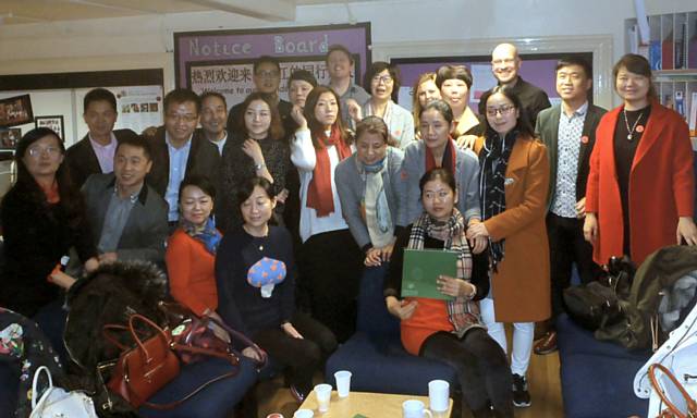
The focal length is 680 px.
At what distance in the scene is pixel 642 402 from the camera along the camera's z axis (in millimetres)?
2547

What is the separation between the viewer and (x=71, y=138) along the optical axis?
5.82 m

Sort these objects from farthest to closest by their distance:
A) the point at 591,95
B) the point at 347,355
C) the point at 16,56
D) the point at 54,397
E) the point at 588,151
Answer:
the point at 16,56 > the point at 591,95 > the point at 588,151 > the point at 347,355 > the point at 54,397

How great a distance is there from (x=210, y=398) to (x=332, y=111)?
1.82 meters

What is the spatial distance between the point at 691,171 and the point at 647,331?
974 mm

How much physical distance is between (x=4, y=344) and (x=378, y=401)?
1.42 meters

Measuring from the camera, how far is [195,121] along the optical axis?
13.4 ft

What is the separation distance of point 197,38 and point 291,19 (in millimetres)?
813

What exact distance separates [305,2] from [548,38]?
174 cm

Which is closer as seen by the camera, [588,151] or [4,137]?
[588,151]

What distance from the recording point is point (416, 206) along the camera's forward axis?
3.54 m

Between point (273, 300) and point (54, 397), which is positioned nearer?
point (54, 397)

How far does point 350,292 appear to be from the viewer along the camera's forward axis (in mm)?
3732

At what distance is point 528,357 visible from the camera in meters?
3.44

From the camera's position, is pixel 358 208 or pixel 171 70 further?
pixel 171 70

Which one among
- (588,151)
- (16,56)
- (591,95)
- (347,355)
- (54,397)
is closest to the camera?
(54,397)

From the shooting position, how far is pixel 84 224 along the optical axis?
3.56 metres

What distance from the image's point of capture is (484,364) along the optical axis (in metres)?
2.99

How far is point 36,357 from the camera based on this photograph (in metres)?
2.59

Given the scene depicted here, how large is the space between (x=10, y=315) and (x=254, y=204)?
1.20 metres

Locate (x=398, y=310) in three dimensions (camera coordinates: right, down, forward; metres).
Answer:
(0.23, 0.48, 3.20)

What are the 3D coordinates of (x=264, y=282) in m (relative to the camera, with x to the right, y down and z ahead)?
(-0.42, 0.36, 3.37)

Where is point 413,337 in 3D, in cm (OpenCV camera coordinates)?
(30, 60, 317)
